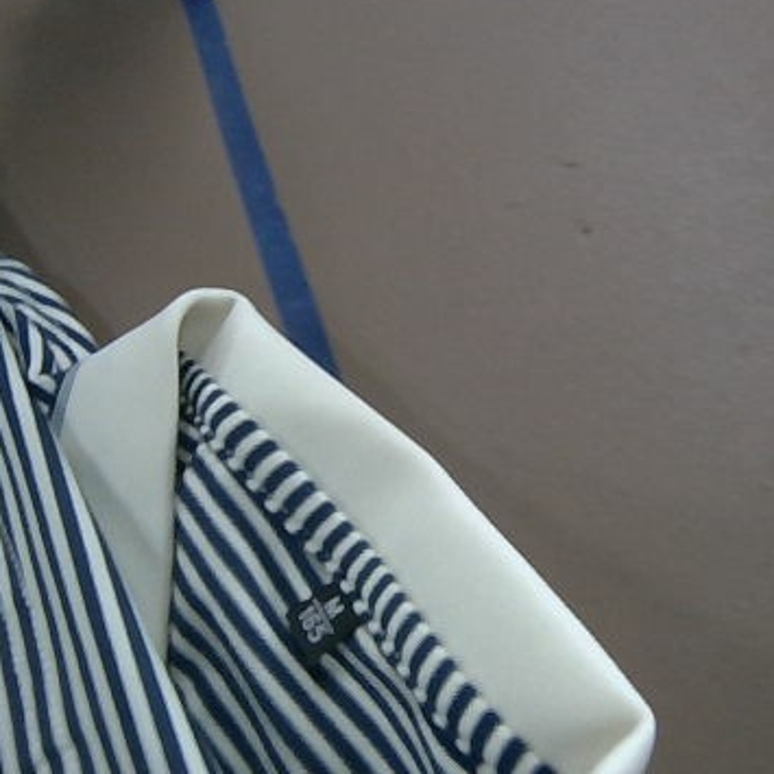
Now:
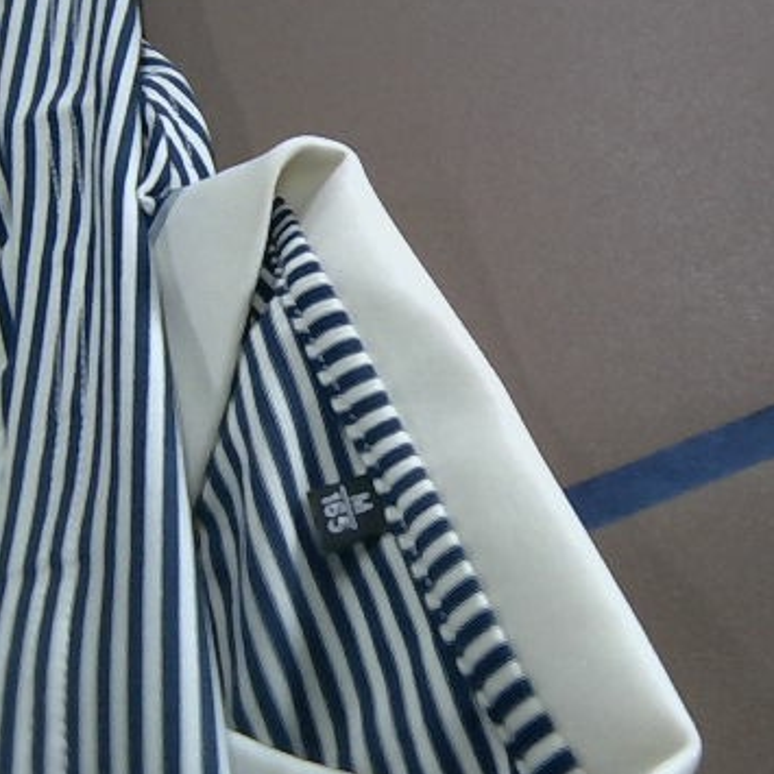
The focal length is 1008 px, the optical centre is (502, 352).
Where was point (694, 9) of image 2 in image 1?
out of view
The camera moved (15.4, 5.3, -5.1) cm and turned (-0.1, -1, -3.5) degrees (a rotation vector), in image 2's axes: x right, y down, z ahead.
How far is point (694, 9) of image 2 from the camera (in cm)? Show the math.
In image 1: out of view, so can't triangulate
Estimated depth ≈ 25.2 cm
